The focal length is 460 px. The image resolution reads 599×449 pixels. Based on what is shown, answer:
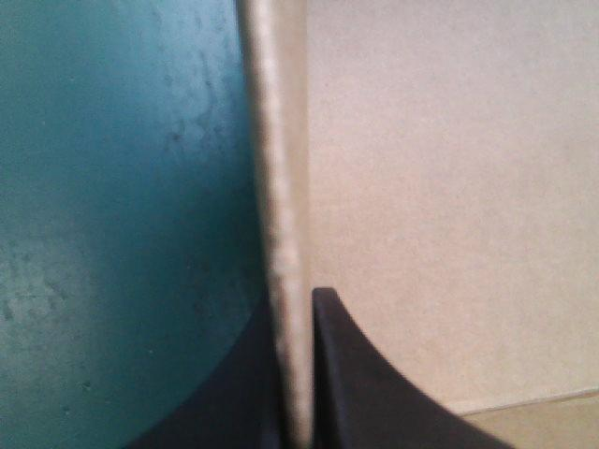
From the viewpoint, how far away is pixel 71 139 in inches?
6.93

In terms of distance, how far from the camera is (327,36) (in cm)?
16.9

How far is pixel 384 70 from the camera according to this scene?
0.172m

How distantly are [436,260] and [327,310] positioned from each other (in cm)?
9.4

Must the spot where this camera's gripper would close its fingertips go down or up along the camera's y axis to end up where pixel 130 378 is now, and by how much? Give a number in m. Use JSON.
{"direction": "down", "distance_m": 0.041}

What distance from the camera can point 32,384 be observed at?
0.606 ft

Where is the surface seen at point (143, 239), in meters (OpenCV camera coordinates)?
(-0.060, 0.015, 0.183)

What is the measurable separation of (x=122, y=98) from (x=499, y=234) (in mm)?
155

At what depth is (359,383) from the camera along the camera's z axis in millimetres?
74

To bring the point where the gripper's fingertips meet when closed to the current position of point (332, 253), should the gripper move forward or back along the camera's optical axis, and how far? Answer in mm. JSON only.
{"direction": "forward", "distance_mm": 59}

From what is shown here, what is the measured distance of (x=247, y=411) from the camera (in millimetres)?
67

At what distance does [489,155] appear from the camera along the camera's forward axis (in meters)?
0.180

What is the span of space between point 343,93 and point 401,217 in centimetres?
5.3

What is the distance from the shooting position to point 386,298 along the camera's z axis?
0.182 metres

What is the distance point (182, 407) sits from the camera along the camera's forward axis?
0.228 ft

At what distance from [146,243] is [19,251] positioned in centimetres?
4.6

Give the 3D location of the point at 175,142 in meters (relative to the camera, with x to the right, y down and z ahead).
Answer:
(-0.047, -0.023, 0.180)

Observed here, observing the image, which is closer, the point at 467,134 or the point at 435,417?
the point at 435,417

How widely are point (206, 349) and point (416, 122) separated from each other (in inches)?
4.90

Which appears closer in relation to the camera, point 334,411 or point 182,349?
point 334,411

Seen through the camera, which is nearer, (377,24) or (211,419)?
(211,419)

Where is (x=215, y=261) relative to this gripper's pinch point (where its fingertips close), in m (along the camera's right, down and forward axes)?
(-0.034, -0.007, 0.068)

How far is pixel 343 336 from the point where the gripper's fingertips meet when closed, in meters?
0.031

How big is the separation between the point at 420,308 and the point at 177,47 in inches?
5.43

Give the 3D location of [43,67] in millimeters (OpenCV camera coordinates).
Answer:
(-92, -49, 171)
